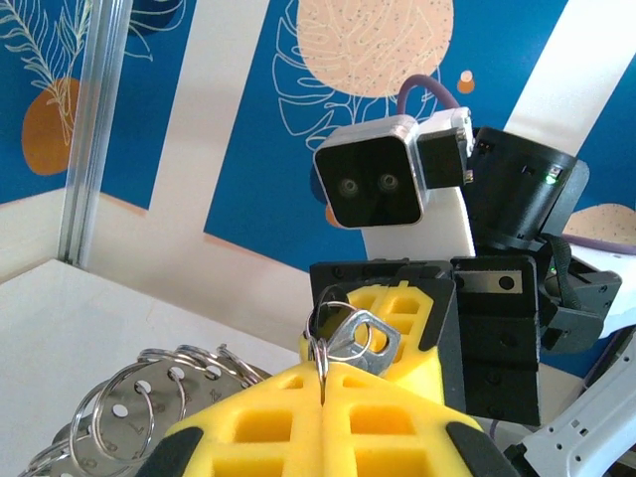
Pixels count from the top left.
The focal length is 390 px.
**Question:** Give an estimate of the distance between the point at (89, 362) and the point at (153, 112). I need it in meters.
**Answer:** A string stretched from the point at (89, 362) to the point at (153, 112) would measure 0.412 m.

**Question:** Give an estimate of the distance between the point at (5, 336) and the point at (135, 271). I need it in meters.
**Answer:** A string stretched from the point at (5, 336) to the point at (135, 271) would measure 0.265 m.

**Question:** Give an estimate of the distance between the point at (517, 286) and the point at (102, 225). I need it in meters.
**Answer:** A string stretched from the point at (517, 286) to the point at (102, 225) would measure 0.768 m.

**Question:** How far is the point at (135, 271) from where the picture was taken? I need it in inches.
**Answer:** The distance from the camera to the point at (135, 271) is 30.2 in.

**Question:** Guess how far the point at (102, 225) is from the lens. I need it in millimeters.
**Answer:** Relative to the camera, the point at (102, 225) sits at a depth of 745 mm.

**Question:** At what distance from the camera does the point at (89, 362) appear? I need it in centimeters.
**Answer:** The depth of the point at (89, 362) is 52.6 cm.

